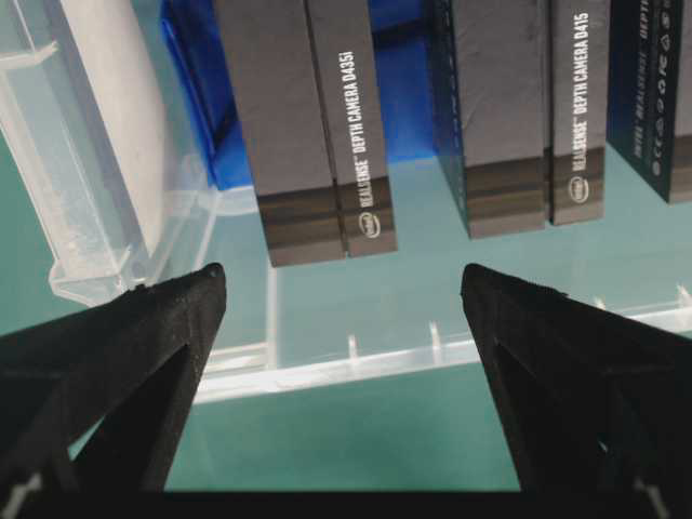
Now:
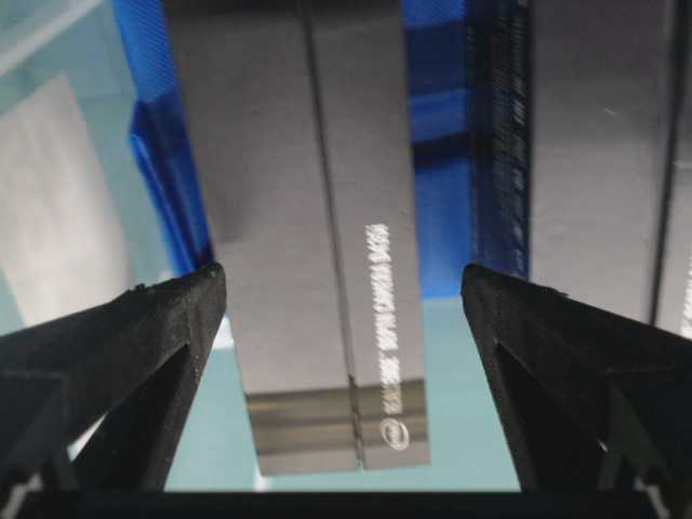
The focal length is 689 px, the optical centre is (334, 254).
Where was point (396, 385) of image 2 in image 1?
[367, 182]
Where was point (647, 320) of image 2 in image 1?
[545, 119]
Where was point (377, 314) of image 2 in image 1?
[351, 124]
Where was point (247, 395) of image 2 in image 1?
[259, 197]
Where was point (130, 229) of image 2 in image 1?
[164, 90]
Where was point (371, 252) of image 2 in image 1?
[343, 74]
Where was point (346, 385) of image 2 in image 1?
[331, 184]
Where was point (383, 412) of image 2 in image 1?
[359, 206]
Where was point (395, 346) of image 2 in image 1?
[364, 149]
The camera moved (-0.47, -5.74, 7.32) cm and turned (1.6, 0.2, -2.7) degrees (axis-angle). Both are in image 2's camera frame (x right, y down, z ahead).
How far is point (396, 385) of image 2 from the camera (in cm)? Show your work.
In image 1: (367, 182)
Lens distortion: small
Without the rotation = (367, 182) rotated by (-1.6, -0.2, 2.7) degrees = (367, 203)
Shift in y = 203 − 385 = -182 px
Pixels from centre = 203 − 254 = -51 px
Depth = (focal length × move down − pixels from centre × move ahead) ÷ shift = (689 × (-5.74) − (-51) × 7.32) ÷ (-182) = (-3954.86 − (-373.32)) ÷ (-182) = -3581.54 ÷ (-182) = 19.7 cm
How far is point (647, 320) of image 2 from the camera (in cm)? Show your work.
In image 1: (545, 119)
Lens distortion: small
Without the rotation = (545, 119) rotated by (-1.6, -0.2, 2.7) degrees = (547, 149)
Shift in y = 149 − 320 = -171 px
Pixels from centre = 149 − 254 = -105 px
Depth = (focal length × move down − pixels from centre × move ahead) ÷ shift = (689 × (-5.74) − (-105) × 7.32) ÷ (-171) = (-3954.86 − (-768.6)) ÷ (-171) = -3186.26 ÷ (-171) = 18.6 cm
